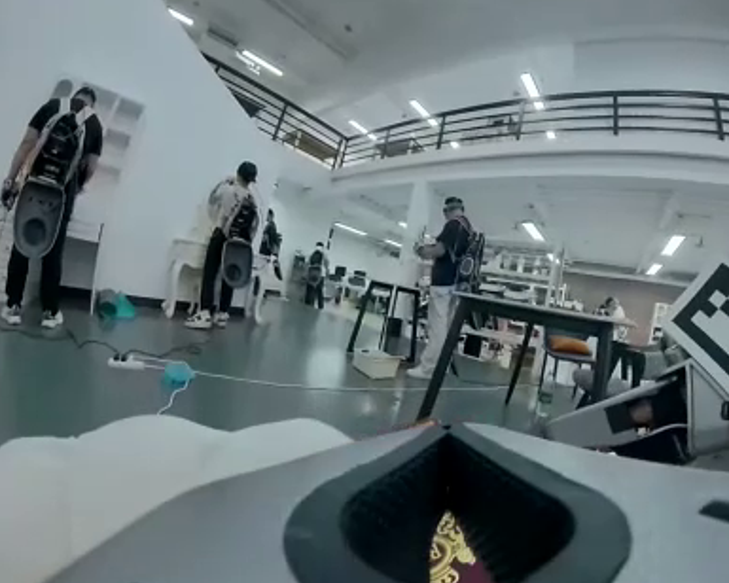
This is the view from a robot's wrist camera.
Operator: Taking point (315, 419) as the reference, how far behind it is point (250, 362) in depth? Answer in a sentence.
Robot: My estimate is 0.64 metres.
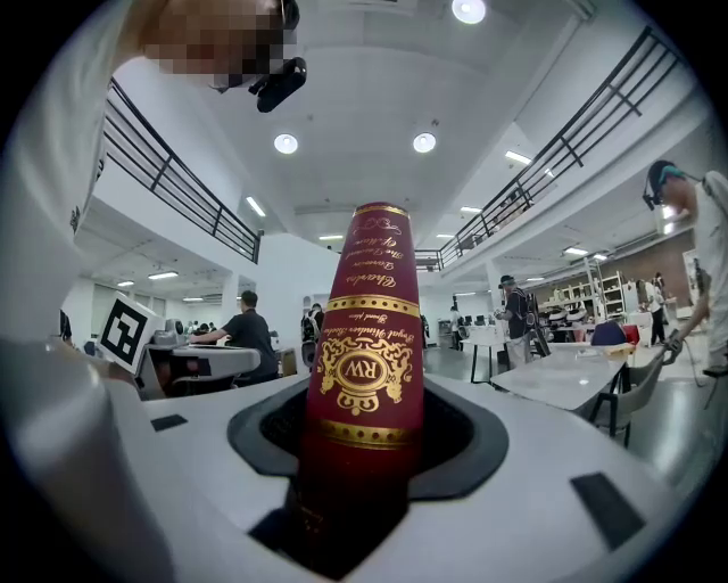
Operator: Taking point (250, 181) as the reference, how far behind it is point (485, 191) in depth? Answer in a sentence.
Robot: My estimate is 1.19 metres.
